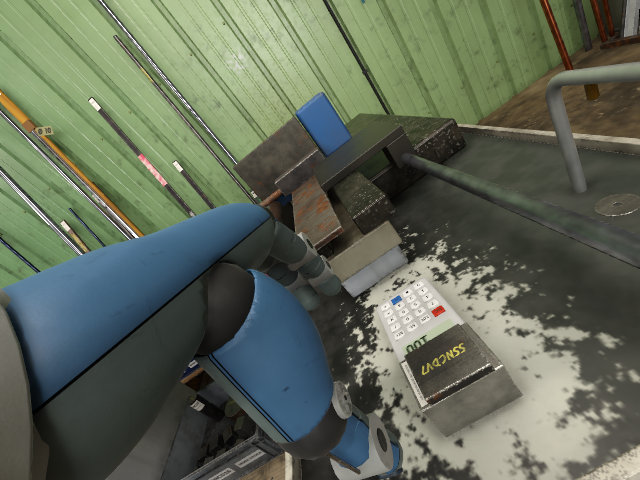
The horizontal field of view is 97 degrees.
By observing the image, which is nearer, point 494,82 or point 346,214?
point 346,214

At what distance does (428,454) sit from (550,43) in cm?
281.0

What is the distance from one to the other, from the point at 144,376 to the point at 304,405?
0.071 meters

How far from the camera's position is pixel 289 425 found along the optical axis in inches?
4.74

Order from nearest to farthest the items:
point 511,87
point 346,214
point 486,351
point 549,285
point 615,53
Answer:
1. point 486,351
2. point 549,285
3. point 346,214
4. point 615,53
5. point 511,87

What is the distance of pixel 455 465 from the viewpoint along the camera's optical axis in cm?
27.7

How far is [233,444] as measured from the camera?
111.1 centimetres

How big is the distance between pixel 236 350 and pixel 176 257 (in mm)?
41

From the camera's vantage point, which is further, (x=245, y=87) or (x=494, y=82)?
(x=494, y=82)

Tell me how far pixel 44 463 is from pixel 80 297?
1.35 inches

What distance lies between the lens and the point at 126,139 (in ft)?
6.191

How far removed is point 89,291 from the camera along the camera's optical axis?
0.240 feet

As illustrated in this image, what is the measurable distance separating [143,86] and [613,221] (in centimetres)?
233.6

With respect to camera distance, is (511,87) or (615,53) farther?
(511,87)

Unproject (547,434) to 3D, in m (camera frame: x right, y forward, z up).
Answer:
(0.204, 0.254, -0.175)

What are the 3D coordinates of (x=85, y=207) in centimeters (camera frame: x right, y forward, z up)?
(-175.2, 211.2, 24.3)

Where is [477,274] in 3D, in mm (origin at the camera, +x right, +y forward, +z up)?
(236, 423, -52)

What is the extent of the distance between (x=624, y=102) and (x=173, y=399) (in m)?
2.576

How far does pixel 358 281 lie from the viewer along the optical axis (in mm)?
542

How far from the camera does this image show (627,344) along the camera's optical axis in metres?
0.265

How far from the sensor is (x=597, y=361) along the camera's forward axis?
0.269m

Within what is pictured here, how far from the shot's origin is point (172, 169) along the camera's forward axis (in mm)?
2072

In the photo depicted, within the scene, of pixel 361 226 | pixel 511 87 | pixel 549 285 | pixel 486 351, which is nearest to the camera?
pixel 486 351
